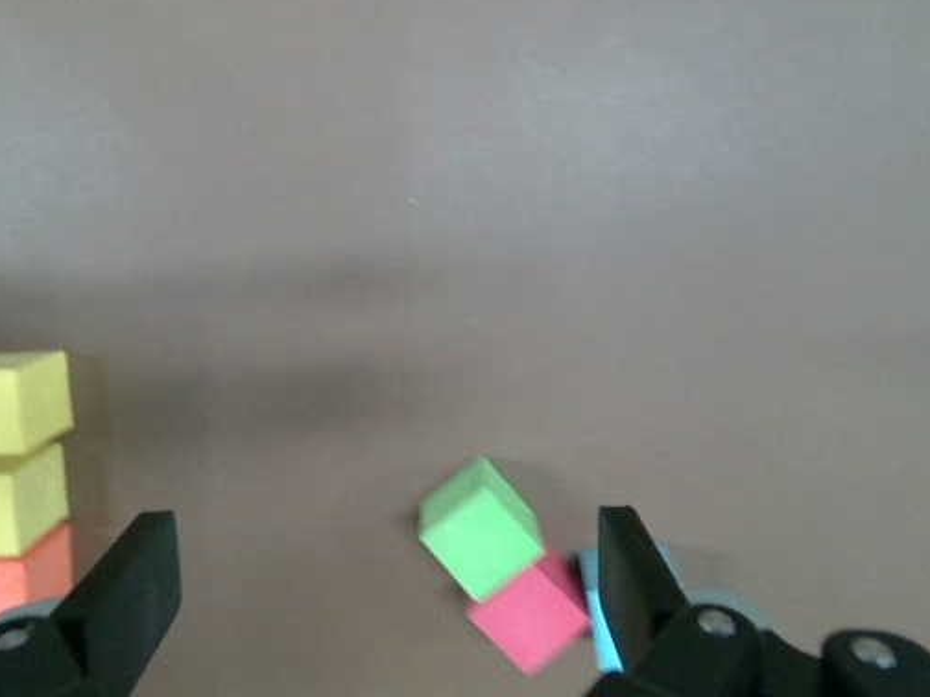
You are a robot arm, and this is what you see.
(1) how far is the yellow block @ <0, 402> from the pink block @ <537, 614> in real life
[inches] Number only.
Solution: 16
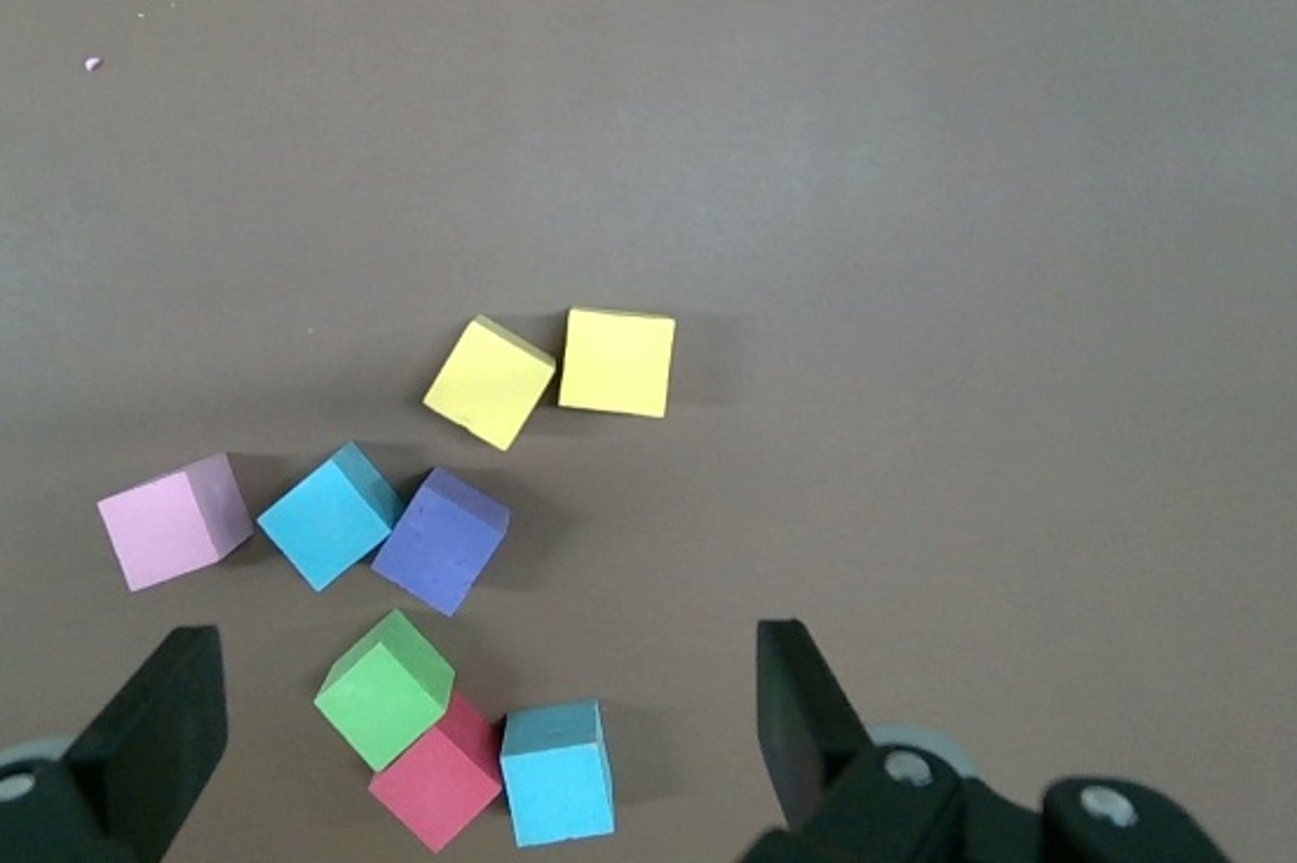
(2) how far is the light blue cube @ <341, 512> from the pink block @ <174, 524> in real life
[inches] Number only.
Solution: 4
